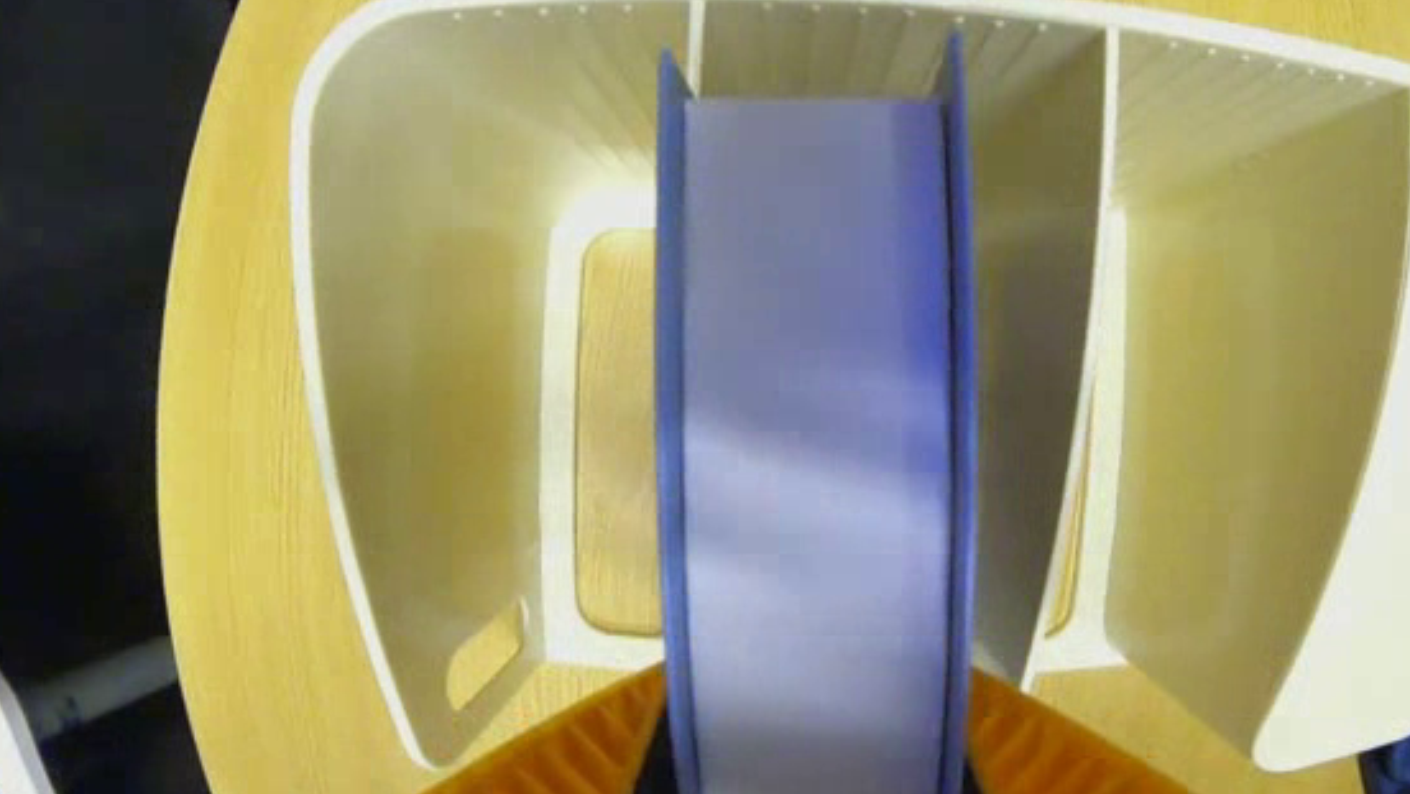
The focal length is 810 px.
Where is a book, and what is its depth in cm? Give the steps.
Position in the image: (816, 537)
Endpoints: (660, 542), (974, 542)
Apparent size = 974 - 660 = 314 px
Physical size ≈ 3.9 cm
Distance from the camera = focal length * physical size / apparent size = 810 * 3.9 / 314 = 10.1 cm
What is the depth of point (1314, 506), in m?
0.174
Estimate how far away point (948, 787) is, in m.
0.093
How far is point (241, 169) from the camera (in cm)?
30.2
